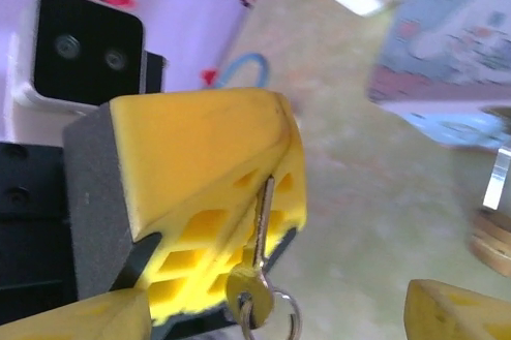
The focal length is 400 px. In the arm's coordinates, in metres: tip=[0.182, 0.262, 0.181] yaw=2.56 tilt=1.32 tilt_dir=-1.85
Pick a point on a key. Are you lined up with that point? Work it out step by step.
Key: at (248, 281)
Going straight down, the gripper lands at: (276, 302)
Offset right in the image ≈ -0.001 m
Offset up in the image ≈ 0.004 m
Image right, in the arm's axes = (cos(yaw), sin(yaw)) = (cos(2.56), sin(2.56)) = (-0.836, 0.549)
Image up, in the arm's axes = (-sin(yaw), cos(yaw)) = (-0.549, -0.836)
Move = offset right · image right + offset up · image up = -0.001 · (-0.836, 0.549) + 0.004 · (-0.549, -0.836) = (-0.001, -0.004) m
New position = tip + move = (0.182, 0.262) + (-0.001, -0.004) = (0.181, 0.258) m
Length of the move = √((-0.001)² + (-0.004)²) = 0.004 m
Lined up (within 0.02 m)? 0.004 < 0.02, so yes
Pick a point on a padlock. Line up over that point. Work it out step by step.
Padlock: at (501, 240)
Going straight down, the gripper lands at: (276, 302)
Offset right in the image ≈ 0.005 m
Offset up in the image ≈ 0.065 m
Image right, in the arm's axes = (cos(yaw), sin(yaw)) = (cos(2.56), sin(2.56)) = (-0.836, 0.549)
Image up, in the arm's axes = (-sin(yaw), cos(yaw)) = (-0.549, -0.836)
Move = offset right · image right + offset up · image up = 0.005 · (-0.836, 0.549) + 0.065 · (-0.549, -0.836) = (-0.040, -0.052) m
New position = tip + move = (0.182, 0.262) + (-0.040, -0.052) = (0.142, 0.210) m
Length of the move = √((-0.040)² + (-0.052)²) = 0.066 m
Lined up before the move (within 0.02 m)? 0.066 ≥ 0.02, so no
